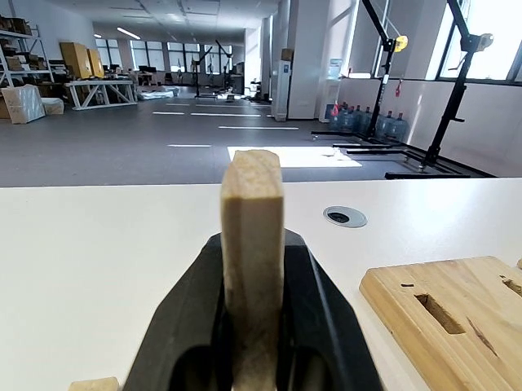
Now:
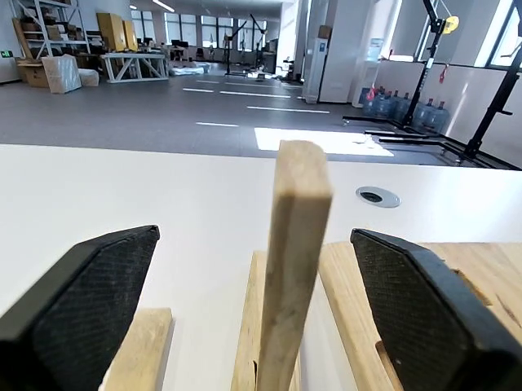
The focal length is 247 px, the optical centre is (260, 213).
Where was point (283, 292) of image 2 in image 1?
on the gripper
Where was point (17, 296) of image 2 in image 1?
out of view
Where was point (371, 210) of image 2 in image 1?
[339, 232]
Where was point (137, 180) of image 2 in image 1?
[90, 219]
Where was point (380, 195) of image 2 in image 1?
[347, 214]
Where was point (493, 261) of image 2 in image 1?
[461, 280]
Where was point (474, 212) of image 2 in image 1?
[438, 224]
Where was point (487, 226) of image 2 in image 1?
[451, 238]
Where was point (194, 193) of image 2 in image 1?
[154, 229]
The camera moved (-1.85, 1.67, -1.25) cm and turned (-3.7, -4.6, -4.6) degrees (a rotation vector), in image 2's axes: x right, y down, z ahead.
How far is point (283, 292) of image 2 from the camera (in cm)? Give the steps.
Same point in image 1: it moves with the camera, so can't triangulate
Estimated depth ≈ 6.1 cm
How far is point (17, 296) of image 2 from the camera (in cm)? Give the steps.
Same point in image 1: out of view, so can't triangulate
Estimated depth ≈ 18.1 cm
